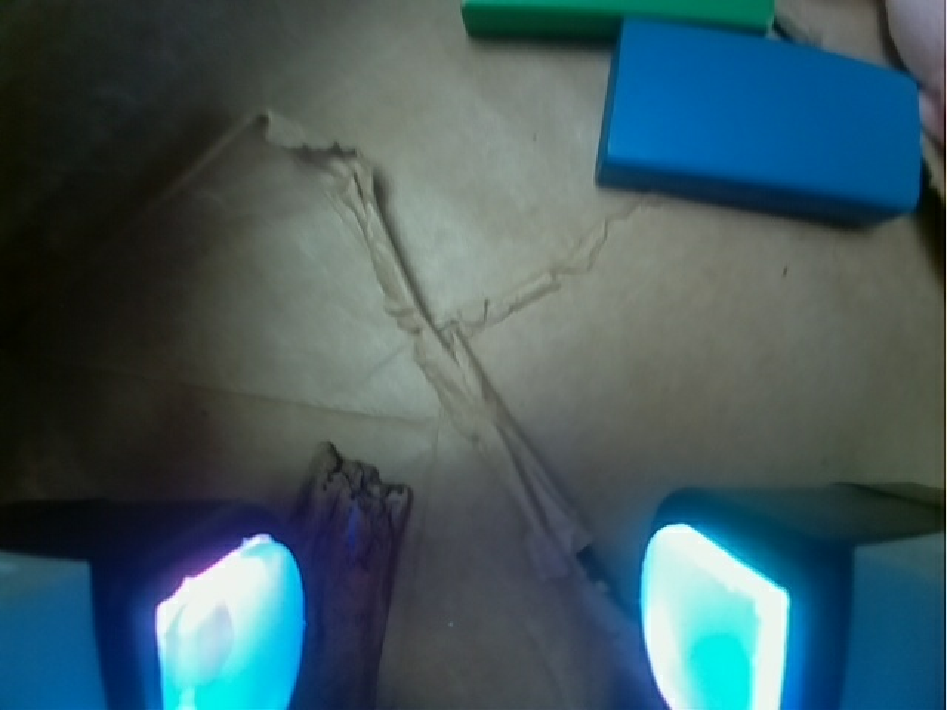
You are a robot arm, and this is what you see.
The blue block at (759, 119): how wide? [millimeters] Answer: 32 mm.
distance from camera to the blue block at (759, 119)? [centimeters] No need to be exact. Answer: 9 cm.
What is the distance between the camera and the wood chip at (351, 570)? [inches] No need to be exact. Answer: 4 in.
